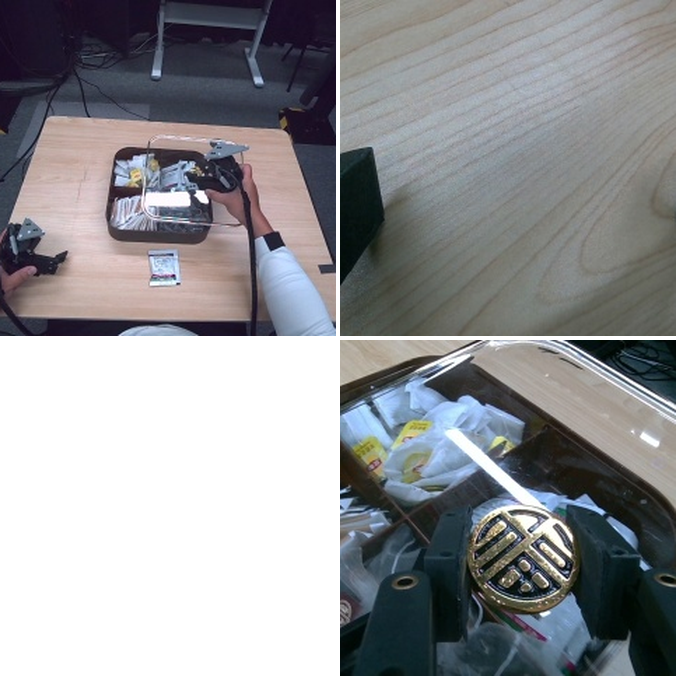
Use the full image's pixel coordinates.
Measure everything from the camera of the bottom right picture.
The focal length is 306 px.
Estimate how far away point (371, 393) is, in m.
0.245
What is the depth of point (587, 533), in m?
0.084
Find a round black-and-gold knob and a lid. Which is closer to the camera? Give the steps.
Round black-and-gold knob: at (522, 557), depth ~ 8.8 cm
Lid: at (631, 430), depth ~ 32.2 cm
Compare the depths: 8.8 < 32.2
Closer: round black-and-gold knob
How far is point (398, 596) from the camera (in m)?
0.064
